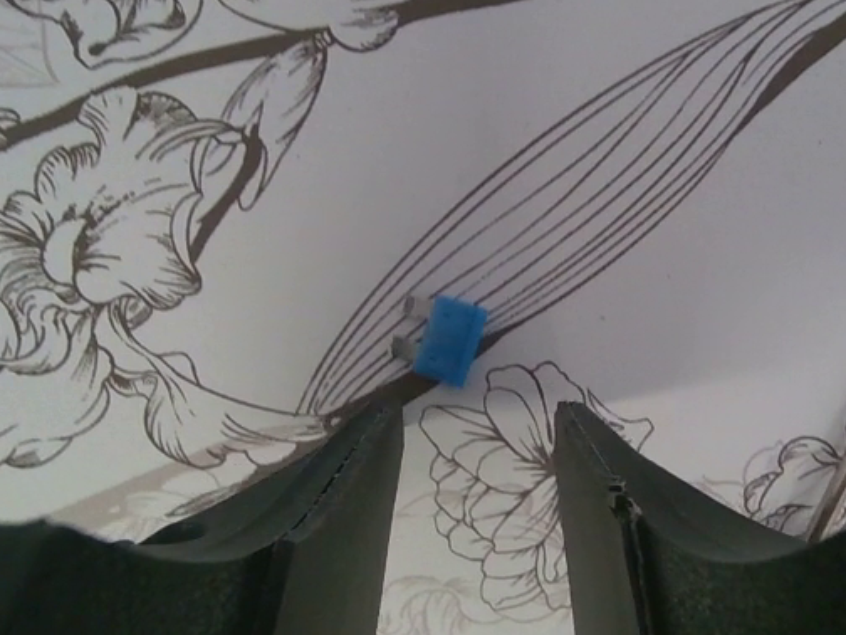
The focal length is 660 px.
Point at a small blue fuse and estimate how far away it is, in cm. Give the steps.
Location: (443, 356)
Edges: (424, 375), (450, 297)
Span in pixels = √((450 - 424)² + (375 - 297)²) = 82 px
Physical span ≈ 1.9 cm
Distance = focal length × physical span / span in pixels = 660 × 1.9 / 82 = 15.3 cm
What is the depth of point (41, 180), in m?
0.138
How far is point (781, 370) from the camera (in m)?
0.162
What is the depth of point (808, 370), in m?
0.163
